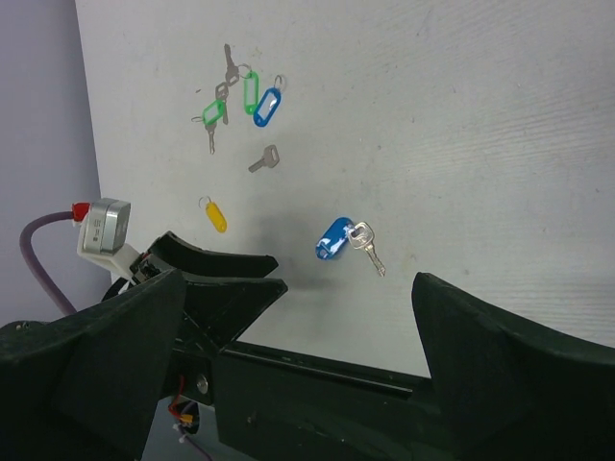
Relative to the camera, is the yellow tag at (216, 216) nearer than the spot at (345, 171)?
No
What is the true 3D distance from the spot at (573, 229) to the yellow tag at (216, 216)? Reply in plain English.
As the crow flies, the spot at (573, 229) to the yellow tag at (216, 216) is 15.6 inches.
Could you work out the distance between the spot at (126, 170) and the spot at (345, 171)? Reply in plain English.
In the real scene, the spot at (126, 170) and the spot at (345, 171) are separated by 19.4 inches, point to point.
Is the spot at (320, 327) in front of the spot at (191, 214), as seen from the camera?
Yes
